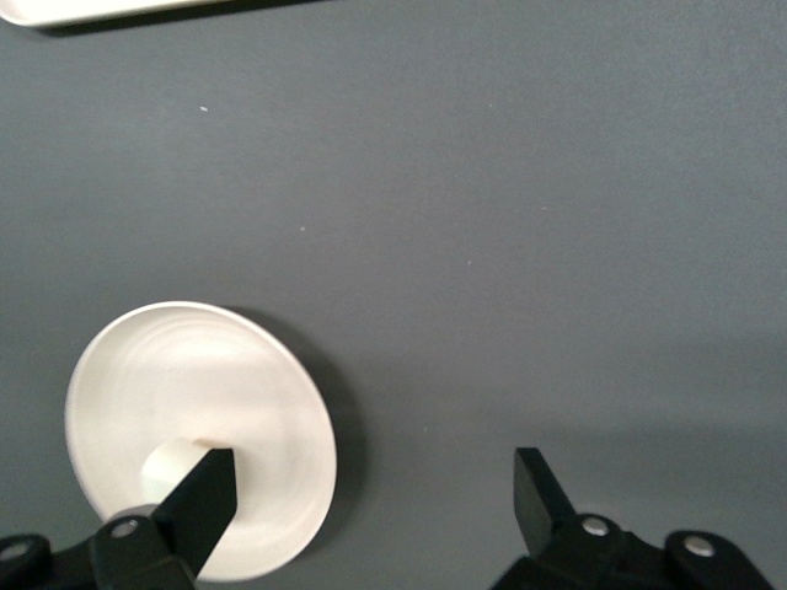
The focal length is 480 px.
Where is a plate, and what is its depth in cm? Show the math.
Position in the image: (178, 369)
Opposite edges: (79, 361), (327, 510)
Size in pixels = sqrt((327 - 79)^2 + (510 - 361)^2) = 289 px
Physical size ≈ 19.6 cm
Distance = focal length * physical size / size in pixels = 480 * 19.6 / 289 = 32.6 cm
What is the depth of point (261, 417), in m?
0.331
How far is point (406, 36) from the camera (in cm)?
27.9
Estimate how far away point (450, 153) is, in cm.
28.6
